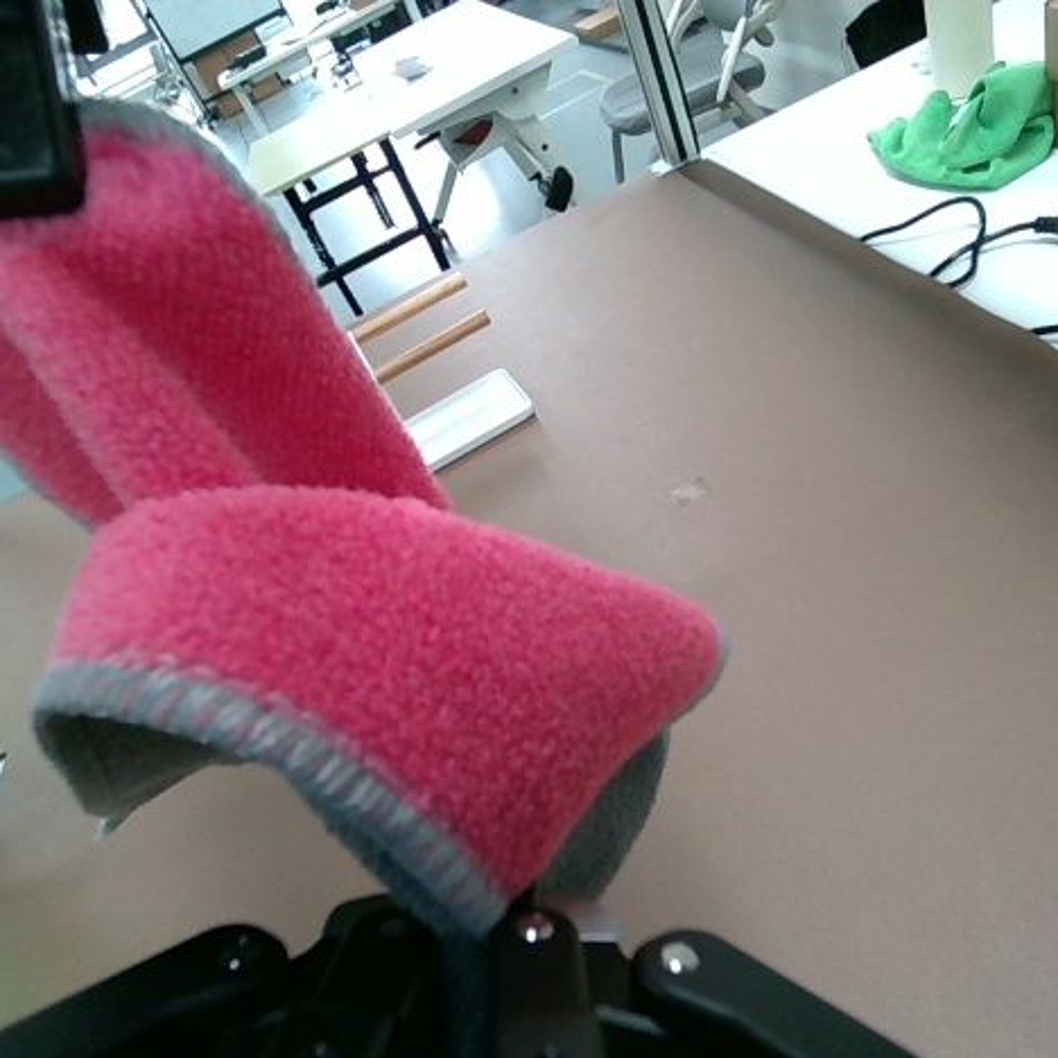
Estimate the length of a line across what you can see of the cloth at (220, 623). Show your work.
True span ≈ 7.6 cm
Endpoints: (69, 785), (403, 429)
Span in pixels = √((403 − 69)² + (785 − 429)²) = 488 px
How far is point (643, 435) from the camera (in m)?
0.753
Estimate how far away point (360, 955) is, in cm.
11.3
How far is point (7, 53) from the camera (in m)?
0.131
